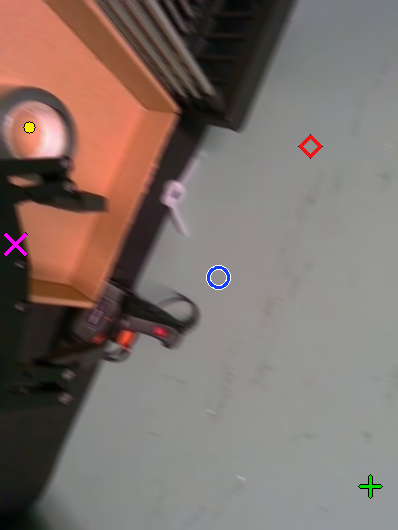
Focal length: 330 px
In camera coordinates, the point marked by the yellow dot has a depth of 235 mm.
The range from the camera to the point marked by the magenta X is 126 mm.
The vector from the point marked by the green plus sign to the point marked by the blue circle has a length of 222 mm.
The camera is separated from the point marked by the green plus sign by 255 mm.
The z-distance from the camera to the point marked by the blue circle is 357 mm.
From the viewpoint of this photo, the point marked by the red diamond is 351 mm away.
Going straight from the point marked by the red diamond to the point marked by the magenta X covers 322 mm.
